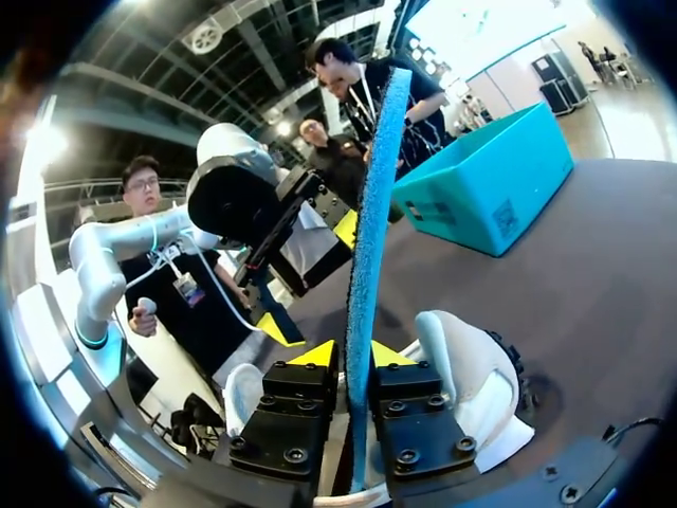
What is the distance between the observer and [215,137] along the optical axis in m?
0.253

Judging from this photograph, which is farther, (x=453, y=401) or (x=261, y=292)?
(x=261, y=292)

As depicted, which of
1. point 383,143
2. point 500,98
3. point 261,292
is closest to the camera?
point 383,143

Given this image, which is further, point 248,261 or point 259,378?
point 248,261

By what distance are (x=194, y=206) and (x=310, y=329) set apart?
0.453 metres

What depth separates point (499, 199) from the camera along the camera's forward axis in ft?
0.807

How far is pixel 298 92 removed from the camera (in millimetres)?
4641

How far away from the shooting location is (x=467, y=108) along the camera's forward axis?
4.659m

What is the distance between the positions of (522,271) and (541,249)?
0.045m

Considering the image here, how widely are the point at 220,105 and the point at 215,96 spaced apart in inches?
13.43

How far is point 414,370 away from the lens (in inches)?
3.22

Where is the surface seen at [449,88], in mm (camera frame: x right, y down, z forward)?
(2727, -4906, 4517)

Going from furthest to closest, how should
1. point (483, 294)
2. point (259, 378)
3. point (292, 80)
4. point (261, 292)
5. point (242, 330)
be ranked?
point (292, 80) → point (242, 330) → point (483, 294) → point (261, 292) → point (259, 378)

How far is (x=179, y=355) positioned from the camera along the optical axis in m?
2.066

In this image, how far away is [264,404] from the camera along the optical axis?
0.061 metres

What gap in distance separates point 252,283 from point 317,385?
0.492 feet

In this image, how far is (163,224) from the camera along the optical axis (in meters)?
0.452

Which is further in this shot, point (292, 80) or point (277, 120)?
point (277, 120)

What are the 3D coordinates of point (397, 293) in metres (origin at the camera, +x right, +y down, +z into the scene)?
(0.080, 0.061, 0.400)

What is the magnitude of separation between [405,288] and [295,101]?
656.4 centimetres

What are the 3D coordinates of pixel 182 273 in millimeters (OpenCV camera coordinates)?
(-667, 52, 682)

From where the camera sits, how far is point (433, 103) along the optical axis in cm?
70.0

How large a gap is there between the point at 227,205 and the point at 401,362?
17.0 centimetres
